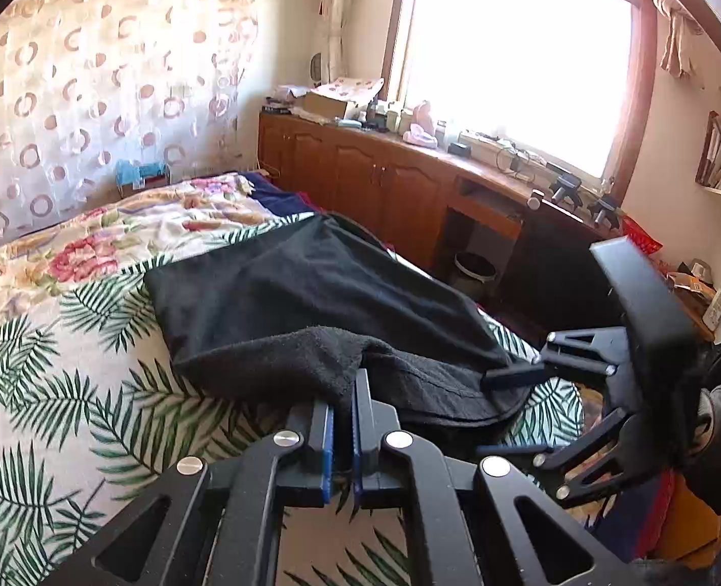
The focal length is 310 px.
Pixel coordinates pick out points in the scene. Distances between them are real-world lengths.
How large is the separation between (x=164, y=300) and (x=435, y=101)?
1.881 metres

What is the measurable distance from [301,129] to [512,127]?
3.998ft

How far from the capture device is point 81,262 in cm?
65.9

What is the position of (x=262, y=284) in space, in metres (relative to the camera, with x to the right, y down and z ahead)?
(-0.095, -0.009, 0.294)

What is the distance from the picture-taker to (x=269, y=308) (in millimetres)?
277

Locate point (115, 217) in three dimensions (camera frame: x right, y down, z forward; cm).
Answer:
(-88.8, -28.8, 86.4)

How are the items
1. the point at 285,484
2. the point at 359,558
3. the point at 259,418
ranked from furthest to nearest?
the point at 259,418, the point at 359,558, the point at 285,484

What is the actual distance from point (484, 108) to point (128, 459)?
1.941 metres

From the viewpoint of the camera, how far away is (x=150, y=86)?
1.211 m

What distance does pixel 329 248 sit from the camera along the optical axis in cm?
35.1

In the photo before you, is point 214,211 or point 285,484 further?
point 214,211

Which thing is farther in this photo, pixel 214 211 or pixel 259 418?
pixel 214 211

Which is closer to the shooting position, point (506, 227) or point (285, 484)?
point (285, 484)

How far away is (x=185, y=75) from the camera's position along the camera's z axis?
132.2cm

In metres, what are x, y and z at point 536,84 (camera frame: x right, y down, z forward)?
(0.954, -1.120, 1.207)

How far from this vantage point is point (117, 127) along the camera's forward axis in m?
1.205

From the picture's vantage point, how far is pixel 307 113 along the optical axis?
1.659m

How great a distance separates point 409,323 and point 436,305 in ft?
0.122

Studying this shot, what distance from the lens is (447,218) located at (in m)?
1.346

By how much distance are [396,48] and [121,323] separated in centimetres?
203.8

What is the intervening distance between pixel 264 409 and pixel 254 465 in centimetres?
16.1

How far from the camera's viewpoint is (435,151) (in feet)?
4.475

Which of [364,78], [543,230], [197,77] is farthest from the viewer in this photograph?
[364,78]
